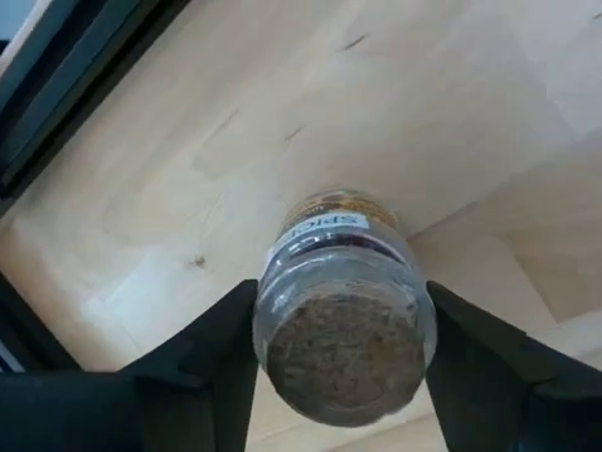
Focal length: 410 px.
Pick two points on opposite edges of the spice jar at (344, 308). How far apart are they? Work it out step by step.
Physical size ≈ 3.8 cm
Opposite edges: (255, 352), (418, 273)
Size in pixels = √((418 − 255)² + (352 − 273)²) = 181 px
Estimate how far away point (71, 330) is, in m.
0.193
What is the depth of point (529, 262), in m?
0.121
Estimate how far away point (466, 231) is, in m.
0.123
